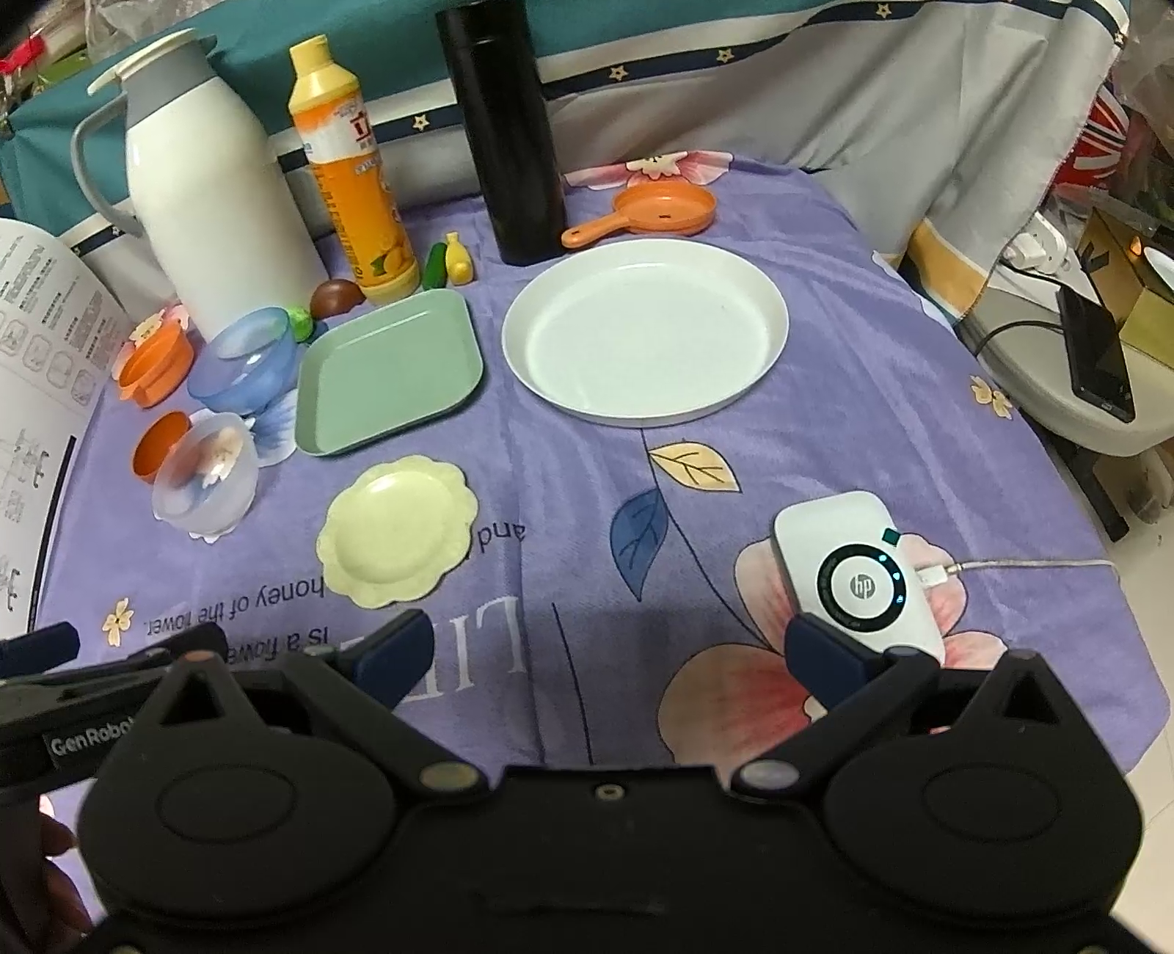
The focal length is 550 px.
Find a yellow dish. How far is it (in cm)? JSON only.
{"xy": [393, 534], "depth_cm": 28.4}
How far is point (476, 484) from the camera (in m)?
0.299
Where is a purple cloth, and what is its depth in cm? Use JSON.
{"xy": [556, 667], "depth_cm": 23.4}
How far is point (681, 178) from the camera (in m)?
0.489
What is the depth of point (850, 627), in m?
0.210
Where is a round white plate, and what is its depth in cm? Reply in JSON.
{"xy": [642, 332], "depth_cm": 35.7}
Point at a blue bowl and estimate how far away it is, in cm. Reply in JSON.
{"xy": [263, 376], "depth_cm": 33.9}
